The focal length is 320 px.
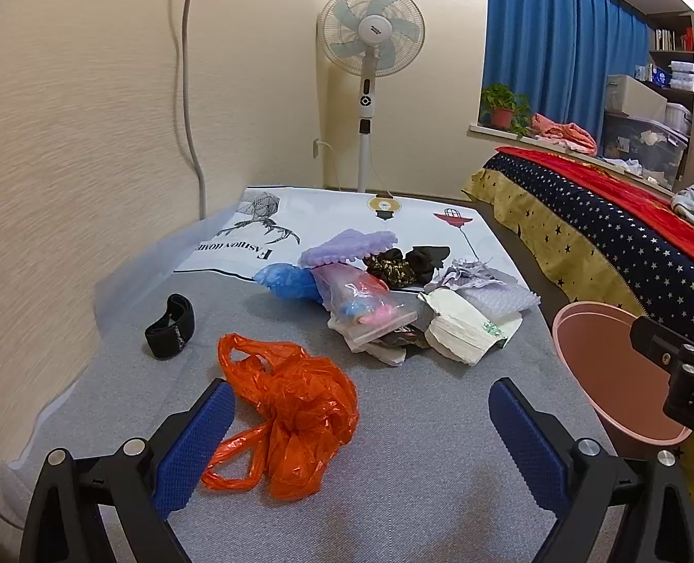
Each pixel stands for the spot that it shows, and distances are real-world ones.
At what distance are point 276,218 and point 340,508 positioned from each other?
18.97 inches

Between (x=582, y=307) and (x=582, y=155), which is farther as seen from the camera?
(x=582, y=155)

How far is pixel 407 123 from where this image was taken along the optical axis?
4.774 ft

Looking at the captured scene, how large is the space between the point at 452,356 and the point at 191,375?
0.23 meters

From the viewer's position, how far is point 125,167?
10.66 inches

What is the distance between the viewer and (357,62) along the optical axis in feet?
3.68

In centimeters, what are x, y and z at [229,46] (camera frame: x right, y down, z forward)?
(-21.0, -41.1, 41.9)

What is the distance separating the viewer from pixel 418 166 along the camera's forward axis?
157.8 centimetres

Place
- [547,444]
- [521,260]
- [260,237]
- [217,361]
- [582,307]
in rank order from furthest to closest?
[521,260]
[260,237]
[582,307]
[217,361]
[547,444]

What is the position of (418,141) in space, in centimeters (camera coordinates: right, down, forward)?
(35.8, -72.2, 150.6)

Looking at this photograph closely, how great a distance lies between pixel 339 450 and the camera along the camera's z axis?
0.644 feet

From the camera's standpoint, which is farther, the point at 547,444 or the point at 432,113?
the point at 432,113

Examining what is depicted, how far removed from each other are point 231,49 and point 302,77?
0.58 m

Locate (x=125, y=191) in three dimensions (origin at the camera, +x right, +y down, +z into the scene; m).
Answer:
(-0.244, -0.100, 0.280)

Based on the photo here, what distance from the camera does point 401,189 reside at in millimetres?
1649

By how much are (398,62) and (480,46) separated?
0.54 m

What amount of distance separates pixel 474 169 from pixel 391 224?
128.9cm

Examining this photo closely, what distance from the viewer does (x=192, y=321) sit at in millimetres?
284

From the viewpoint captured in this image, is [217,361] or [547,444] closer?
[547,444]

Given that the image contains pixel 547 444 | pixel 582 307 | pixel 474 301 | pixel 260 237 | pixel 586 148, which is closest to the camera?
pixel 547 444

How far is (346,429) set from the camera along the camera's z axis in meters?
0.18

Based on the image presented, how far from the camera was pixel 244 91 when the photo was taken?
1.739 ft

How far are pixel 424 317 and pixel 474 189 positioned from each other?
1.09 metres
